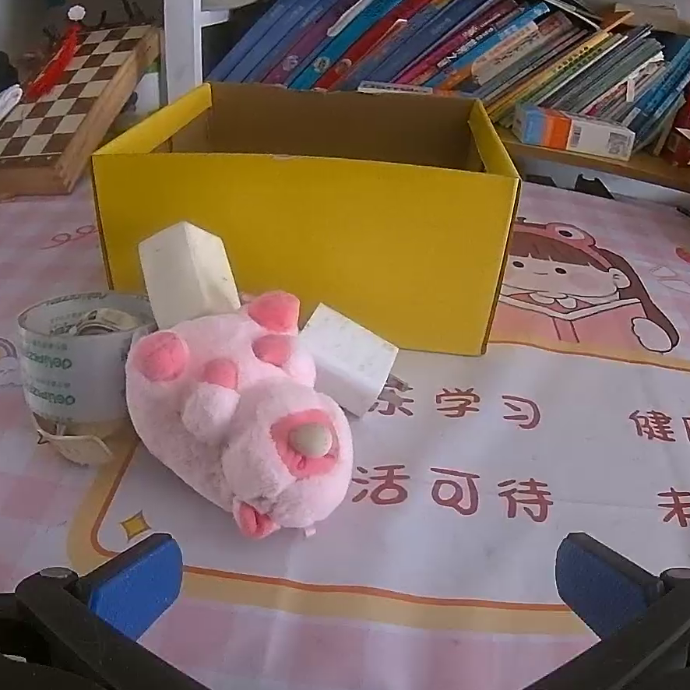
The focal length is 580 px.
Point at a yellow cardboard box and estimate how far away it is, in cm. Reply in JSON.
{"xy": [370, 206], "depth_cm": 29.7}
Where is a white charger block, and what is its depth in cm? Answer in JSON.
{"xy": [188, 276], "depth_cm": 26.0}
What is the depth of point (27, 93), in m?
0.545
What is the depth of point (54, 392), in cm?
25.2
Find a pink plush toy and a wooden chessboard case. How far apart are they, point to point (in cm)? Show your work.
Pink plush toy: pixel (223, 399), depth ≈ 21.8 cm
Wooden chessboard case: pixel (41, 146), depth ≈ 50.4 cm
Difference across the image ≈ 39.1 cm
Depth difference = 50.4 - 21.8 = 28.6 cm
Straight-line distance = sqrt(difference across the image^2 + depth difference^2) = sqrt(39.1^2 + 28.6^2) = 48.4 cm
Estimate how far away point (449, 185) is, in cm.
28.5
